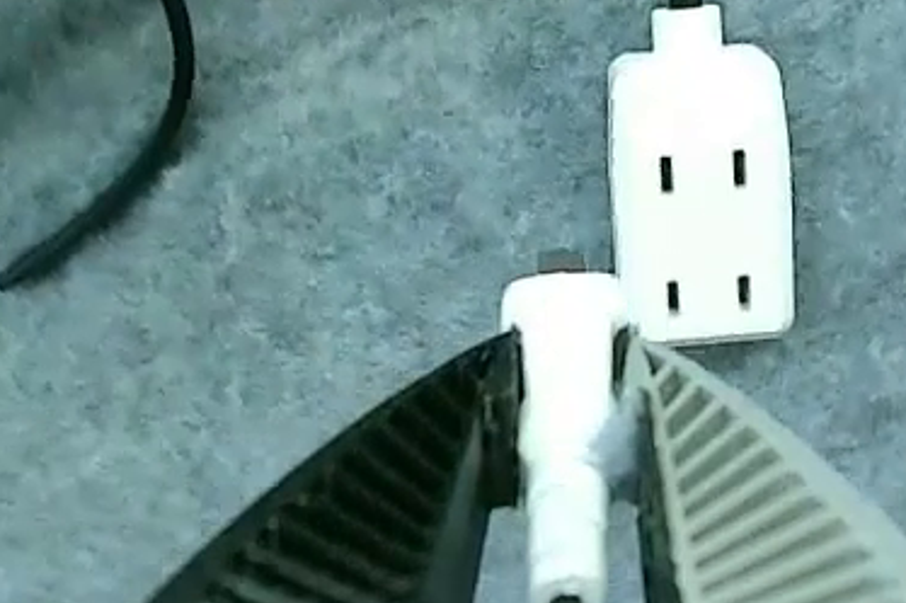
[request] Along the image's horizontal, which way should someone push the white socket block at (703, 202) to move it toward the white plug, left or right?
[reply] left
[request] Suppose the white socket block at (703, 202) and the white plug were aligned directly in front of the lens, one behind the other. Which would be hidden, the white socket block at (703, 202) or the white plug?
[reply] the white socket block
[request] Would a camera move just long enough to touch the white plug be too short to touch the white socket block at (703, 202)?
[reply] yes
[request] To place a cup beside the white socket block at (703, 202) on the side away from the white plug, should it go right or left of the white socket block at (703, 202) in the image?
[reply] right
